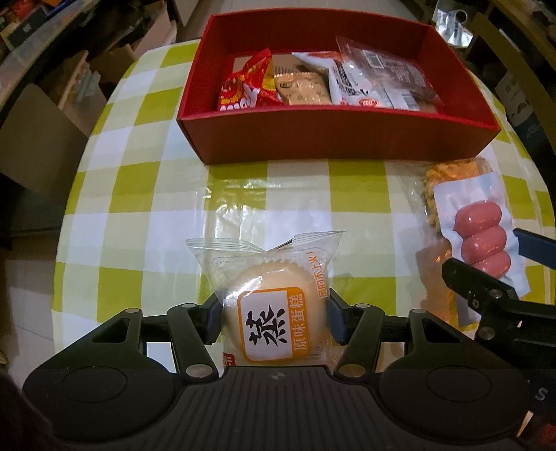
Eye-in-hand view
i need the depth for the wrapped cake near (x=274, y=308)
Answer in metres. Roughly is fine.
0.11
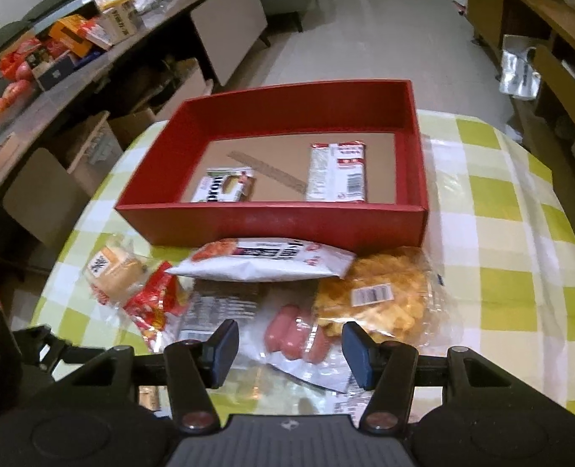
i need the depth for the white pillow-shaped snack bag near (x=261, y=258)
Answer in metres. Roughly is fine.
0.22
